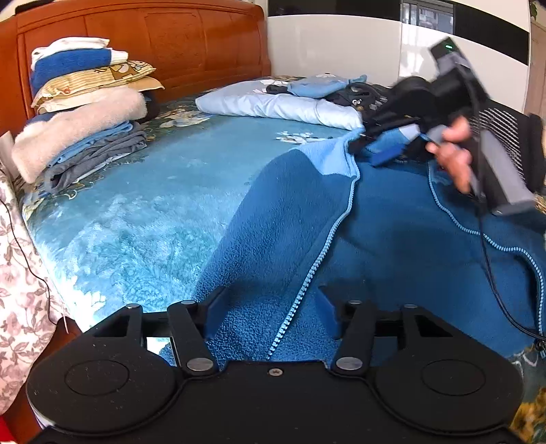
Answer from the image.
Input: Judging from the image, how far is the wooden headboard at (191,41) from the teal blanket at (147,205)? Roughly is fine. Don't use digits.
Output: one hundred fifteen centimetres
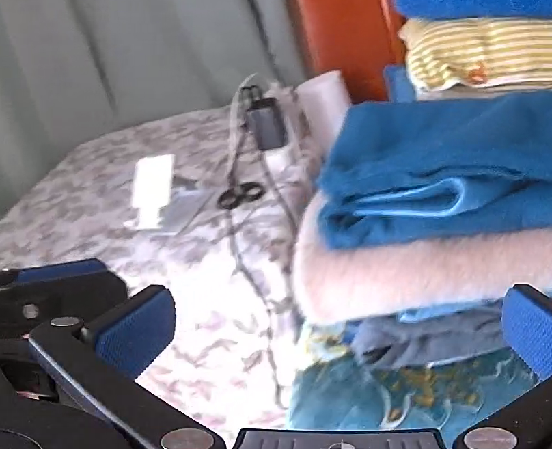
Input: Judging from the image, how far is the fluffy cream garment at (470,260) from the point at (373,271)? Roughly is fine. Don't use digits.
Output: nine centimetres
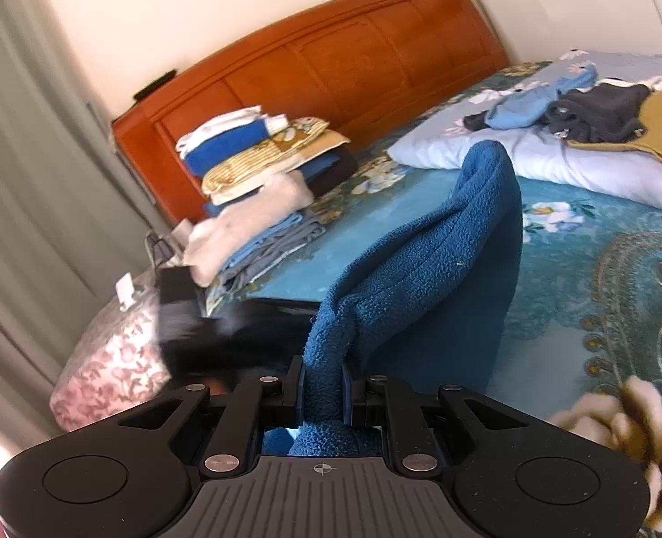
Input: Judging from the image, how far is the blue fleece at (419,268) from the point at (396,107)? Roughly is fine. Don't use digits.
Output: one hundred twenty-nine centimetres
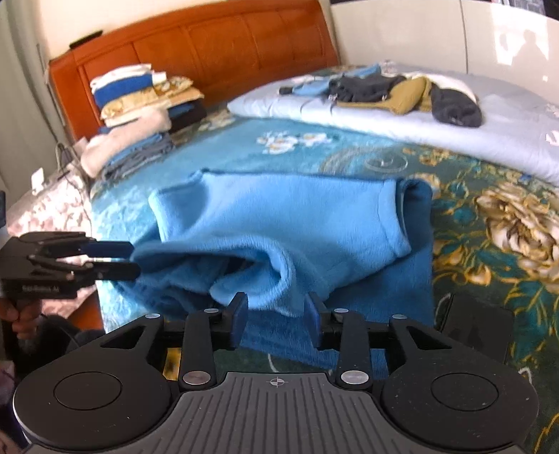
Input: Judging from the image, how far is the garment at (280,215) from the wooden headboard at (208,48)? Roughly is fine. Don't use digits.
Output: one hundred thirty-three centimetres
